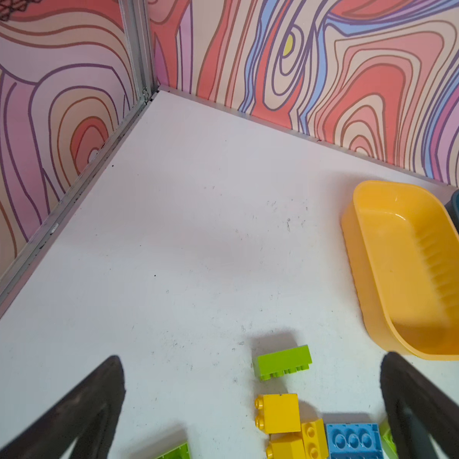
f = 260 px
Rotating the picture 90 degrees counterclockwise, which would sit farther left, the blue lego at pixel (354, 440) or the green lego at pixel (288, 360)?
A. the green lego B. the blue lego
A. the green lego
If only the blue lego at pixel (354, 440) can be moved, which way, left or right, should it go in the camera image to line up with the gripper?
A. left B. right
A. left
